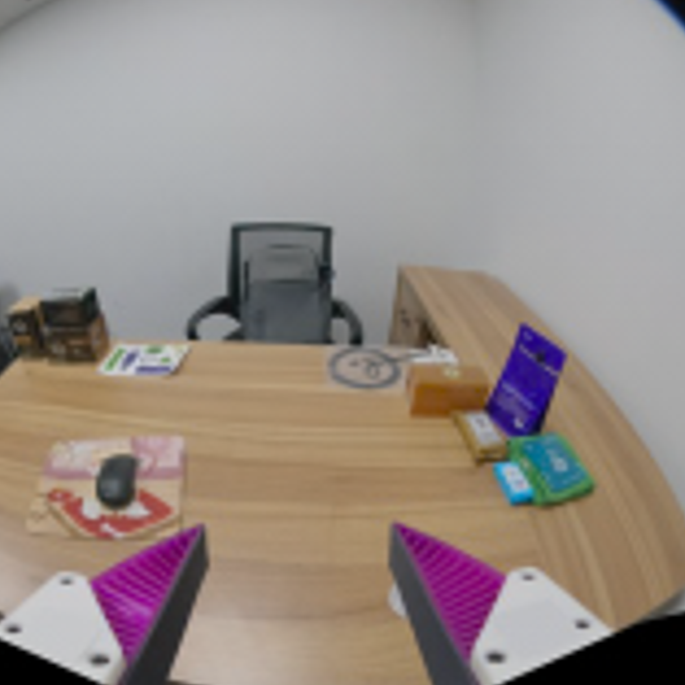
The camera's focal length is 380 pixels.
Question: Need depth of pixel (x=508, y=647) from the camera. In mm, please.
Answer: 60 mm.

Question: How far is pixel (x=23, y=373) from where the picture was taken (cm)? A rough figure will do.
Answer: Estimated at 70 cm.

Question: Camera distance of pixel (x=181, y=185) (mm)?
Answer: 1716 mm or so.

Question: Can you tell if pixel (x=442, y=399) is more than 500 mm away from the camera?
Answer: yes

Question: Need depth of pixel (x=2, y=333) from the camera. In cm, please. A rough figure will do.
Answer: 168 cm, roughly.

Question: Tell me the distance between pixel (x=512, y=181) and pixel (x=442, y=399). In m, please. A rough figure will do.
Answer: ~1.24 m

